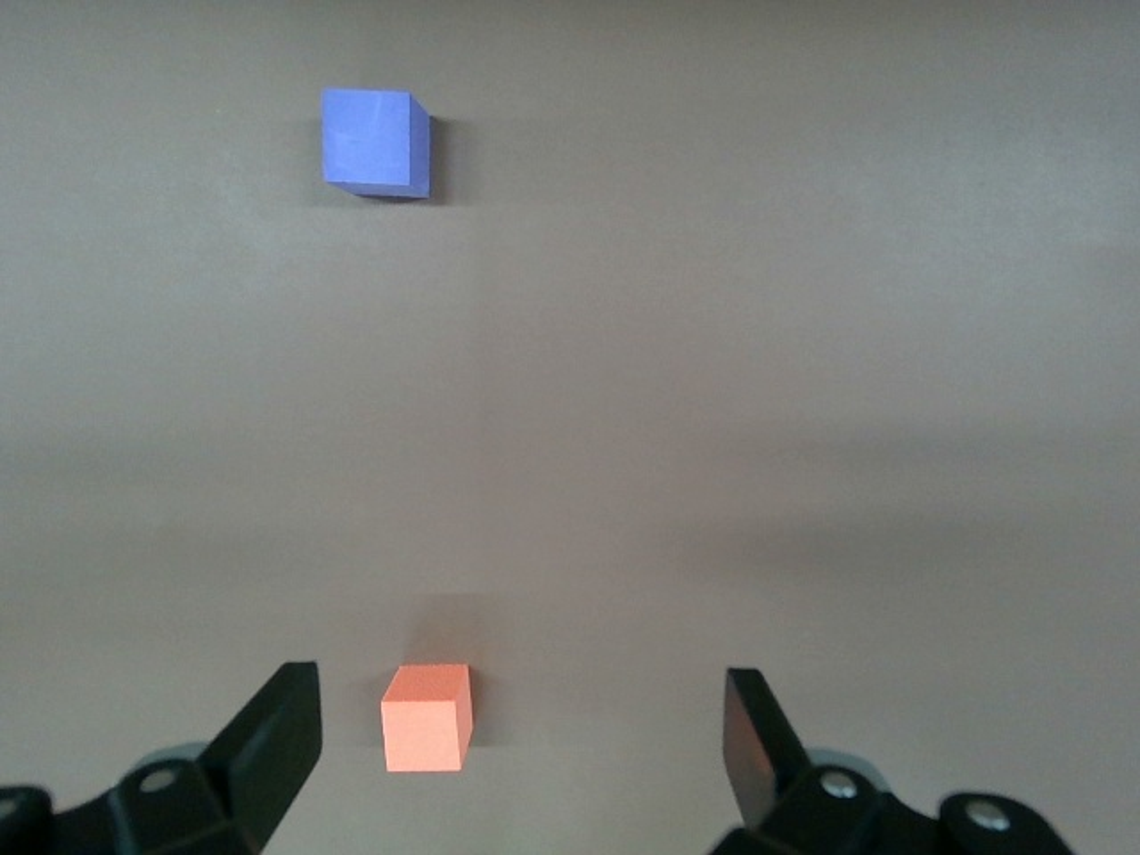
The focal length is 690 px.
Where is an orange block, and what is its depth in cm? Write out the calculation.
Pixel: (424, 704)
Edge pixels: (427, 665), (427, 770)
Apparent span = 770 - 665 = 105 px
Actual span ~ 8.2 cm
Distance from the camera = focal length * actual span / apparent span = 690 * 8.2 / 105 = 53.9 cm
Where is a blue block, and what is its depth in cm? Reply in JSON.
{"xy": [378, 132], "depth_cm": 46.3}
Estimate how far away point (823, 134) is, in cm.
51.6
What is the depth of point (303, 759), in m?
0.141
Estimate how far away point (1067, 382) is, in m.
0.549
